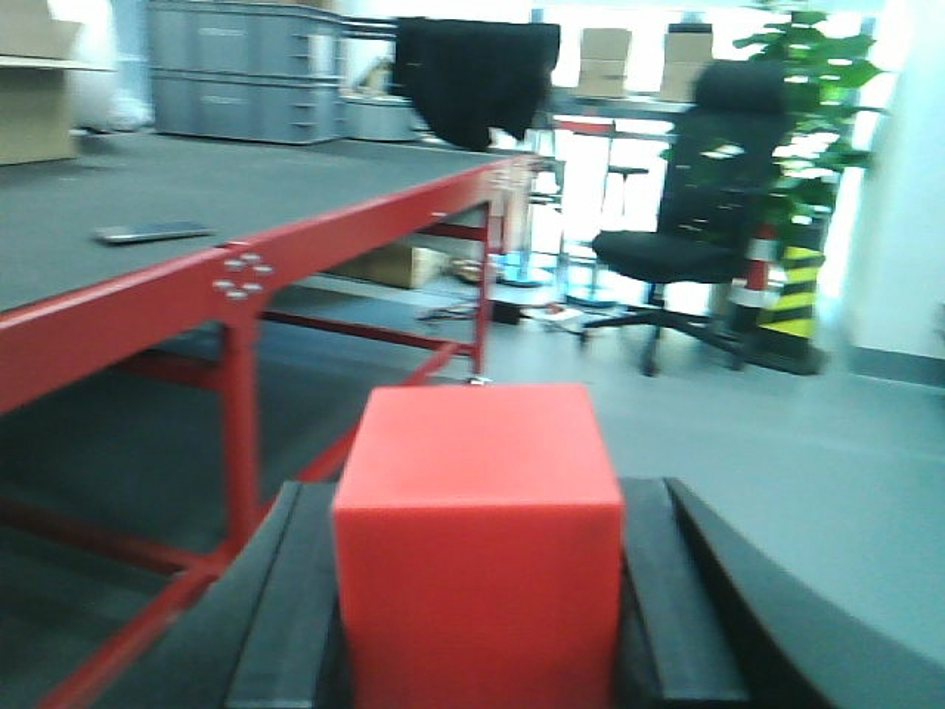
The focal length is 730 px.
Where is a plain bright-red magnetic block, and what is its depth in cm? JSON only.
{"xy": [480, 508], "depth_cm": 8.2}
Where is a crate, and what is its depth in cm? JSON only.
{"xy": [267, 110], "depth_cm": 251.5}
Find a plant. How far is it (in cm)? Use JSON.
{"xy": [829, 70], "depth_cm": 301.2}
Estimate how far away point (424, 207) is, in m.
1.845
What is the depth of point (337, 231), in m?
1.449
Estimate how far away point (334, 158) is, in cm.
225.9
